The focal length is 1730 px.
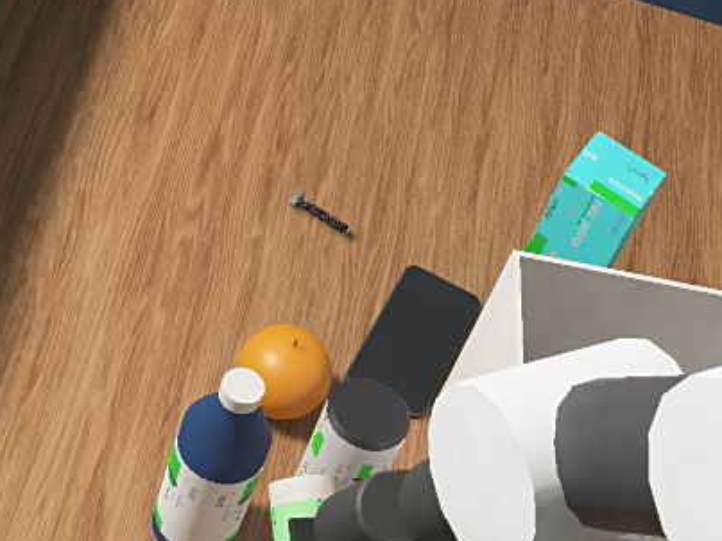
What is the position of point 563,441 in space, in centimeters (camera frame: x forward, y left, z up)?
(73.7, -8.7, -7.3)

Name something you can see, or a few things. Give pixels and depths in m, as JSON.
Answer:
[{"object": "bottle", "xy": [214, 470], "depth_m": 1.227}, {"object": "phone", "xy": [416, 337], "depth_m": 1.511}, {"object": "can", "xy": [357, 432], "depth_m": 1.289}]

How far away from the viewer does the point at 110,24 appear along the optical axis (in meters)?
1.67

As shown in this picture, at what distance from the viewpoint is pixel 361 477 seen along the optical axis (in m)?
1.32

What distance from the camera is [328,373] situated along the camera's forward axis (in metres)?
1.40

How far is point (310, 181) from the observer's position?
160.6 cm

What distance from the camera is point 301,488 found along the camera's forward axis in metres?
1.06

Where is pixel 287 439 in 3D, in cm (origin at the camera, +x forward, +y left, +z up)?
(141.8, 6.0, -13.9)

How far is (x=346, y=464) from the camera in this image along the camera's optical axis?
51.40 inches

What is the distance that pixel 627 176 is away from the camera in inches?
56.31

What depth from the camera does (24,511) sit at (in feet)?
4.32
